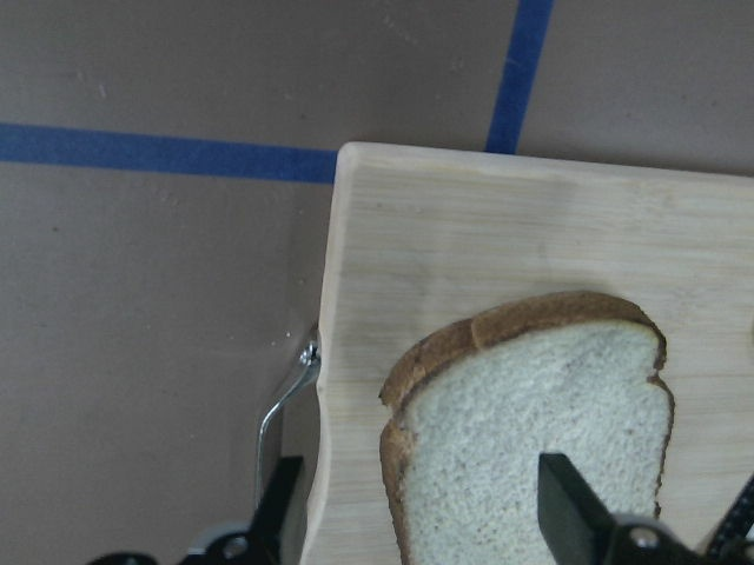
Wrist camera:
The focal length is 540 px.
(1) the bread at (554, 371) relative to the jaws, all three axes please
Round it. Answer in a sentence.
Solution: The fingertips will meet the bread after a gripper-frame move of 4 cm right, 3 cm up and 2 cm forward.
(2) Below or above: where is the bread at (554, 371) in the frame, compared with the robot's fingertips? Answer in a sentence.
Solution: In the frame, the bread at (554, 371) is above the robot's fingertips.
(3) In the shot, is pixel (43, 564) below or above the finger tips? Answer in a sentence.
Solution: Pixel (43, 564) appears below the finger tips in the shot.
